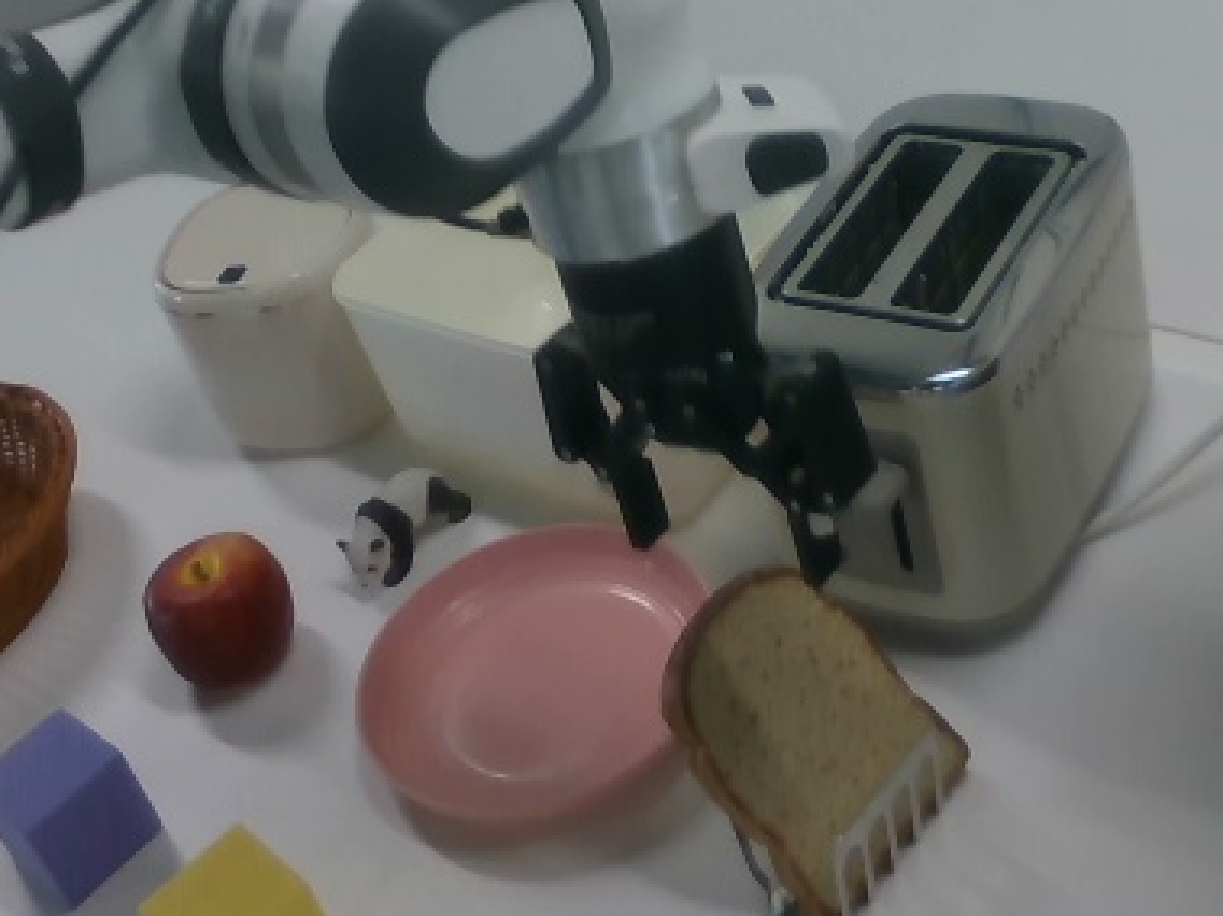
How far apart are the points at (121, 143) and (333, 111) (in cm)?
10.7
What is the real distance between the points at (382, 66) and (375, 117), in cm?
1.7
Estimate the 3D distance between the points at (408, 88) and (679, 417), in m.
0.223
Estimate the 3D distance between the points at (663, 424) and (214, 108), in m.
0.239
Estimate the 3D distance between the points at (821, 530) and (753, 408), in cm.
6.1
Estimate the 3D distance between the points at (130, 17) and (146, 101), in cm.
3.0
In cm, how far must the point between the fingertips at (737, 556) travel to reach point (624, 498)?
5.5
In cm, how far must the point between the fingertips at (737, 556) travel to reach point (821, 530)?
6.1
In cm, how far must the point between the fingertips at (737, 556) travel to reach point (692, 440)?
6.9
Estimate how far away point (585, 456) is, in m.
0.856
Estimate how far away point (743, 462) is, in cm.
78.5
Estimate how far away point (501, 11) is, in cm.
64.1
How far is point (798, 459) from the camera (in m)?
0.803
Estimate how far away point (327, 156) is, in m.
0.643
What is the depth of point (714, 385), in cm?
78.2
